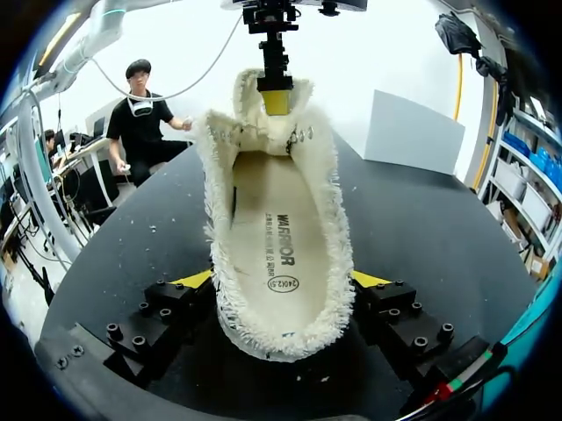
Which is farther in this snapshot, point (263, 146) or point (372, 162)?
point (372, 162)

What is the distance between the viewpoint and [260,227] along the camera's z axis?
0.449 feet

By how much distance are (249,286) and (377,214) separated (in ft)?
0.517

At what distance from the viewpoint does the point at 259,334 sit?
0.067 meters

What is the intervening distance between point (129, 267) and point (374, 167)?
0.374 metres

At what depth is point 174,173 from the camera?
26.3 cm

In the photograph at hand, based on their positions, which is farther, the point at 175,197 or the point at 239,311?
the point at 175,197

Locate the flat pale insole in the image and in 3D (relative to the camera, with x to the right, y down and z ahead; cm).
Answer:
(278, 237), at (-0.2, 2.0, 13.1)

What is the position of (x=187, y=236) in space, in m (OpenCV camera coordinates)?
(-0.086, 0.025, 0.153)

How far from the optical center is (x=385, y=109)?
0.265 m

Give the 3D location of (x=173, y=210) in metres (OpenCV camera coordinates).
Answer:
(-0.122, 0.003, 0.183)

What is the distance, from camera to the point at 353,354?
0.078 meters

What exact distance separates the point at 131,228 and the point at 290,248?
175mm

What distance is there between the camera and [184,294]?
0.226 ft

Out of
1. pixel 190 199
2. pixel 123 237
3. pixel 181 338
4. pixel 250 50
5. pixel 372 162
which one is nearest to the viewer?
pixel 181 338

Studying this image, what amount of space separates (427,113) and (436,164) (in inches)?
5.20

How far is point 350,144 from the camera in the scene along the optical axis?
15.41 inches

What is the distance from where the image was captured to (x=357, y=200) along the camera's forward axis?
0.690 ft
